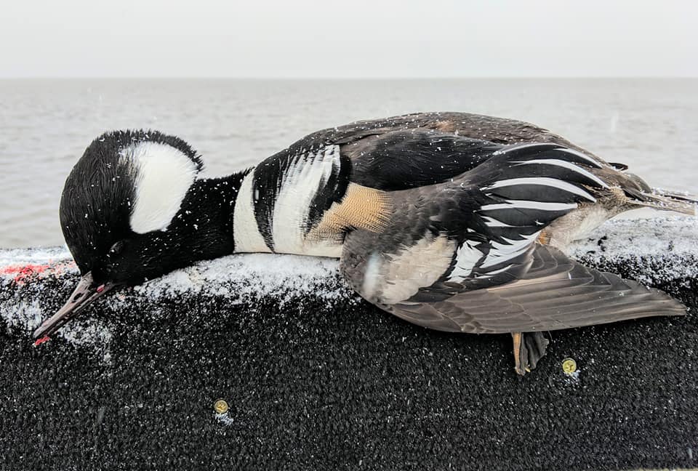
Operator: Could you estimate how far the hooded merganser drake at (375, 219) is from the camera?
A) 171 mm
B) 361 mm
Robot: B
